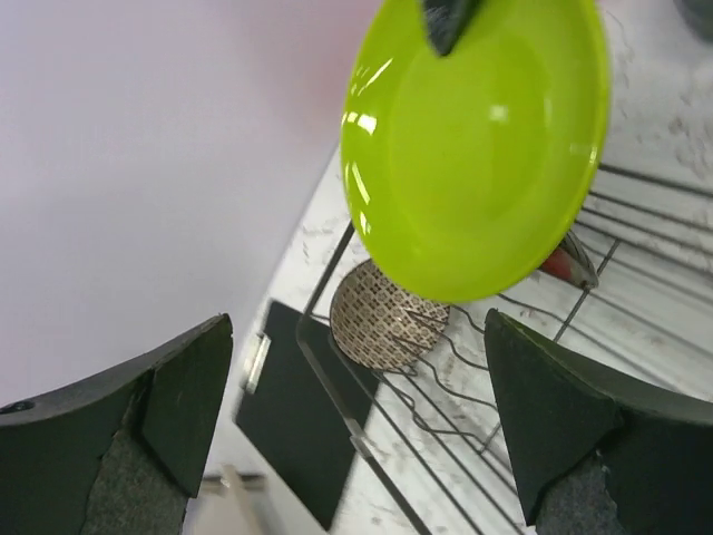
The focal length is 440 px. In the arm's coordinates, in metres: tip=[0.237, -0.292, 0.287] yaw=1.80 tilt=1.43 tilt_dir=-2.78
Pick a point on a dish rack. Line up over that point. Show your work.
Dish rack: at (642, 227)
Going straight down, the gripper lands at: (618, 419)
Offset right in the image ≈ 0.058 m
Offset up in the image ≈ 0.138 m
Image right, in the arm's axes = (cos(yaw), sin(yaw)) = (cos(1.80), sin(1.80)) = (-0.227, 0.974)
Image up, in the arm's axes = (-sin(yaw), cos(yaw)) = (-0.974, -0.227)
Move = offset right × image right + offset up × image up = 0.058 × (-0.227, 0.974) + 0.138 × (-0.974, -0.227) = (-0.148, 0.025) m
Goal = tip + move = (0.237, -0.292) + (-0.148, 0.025) = (0.089, -0.267) m
Length of the move = √((-0.148)² + 0.025²) = 0.150 m
Already lined up (within 0.02 m)? 0.150 ≥ 0.02, so no
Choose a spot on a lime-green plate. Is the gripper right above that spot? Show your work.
Lime-green plate: at (471, 147)
Going straight down, the gripper lands at: (618, 419)
Offset right in the image ≈ 0.031 m, ignoring height (the point only appears left of the landing spot because of the viewpoint)
Offset up in the image ≈ 0.091 m
Image right, in the arm's axes = (cos(yaw), sin(yaw)) = (cos(1.80), sin(1.80)) = (-0.227, 0.974)
Image up, in the arm's axes = (-sin(yaw), cos(yaw)) = (-0.974, -0.227)
Move = offset right × image right + offset up × image up = 0.031 × (-0.227, 0.974) + 0.091 × (-0.974, -0.227) = (-0.096, 0.010) m
Goal = tip + move = (0.237, -0.292) + (-0.096, 0.010) = (0.141, -0.282) m
Length of the move = √((-0.096)² + 0.010²) = 0.097 m
Lined up (within 0.02 m)? 0.097 ≥ 0.02, so no
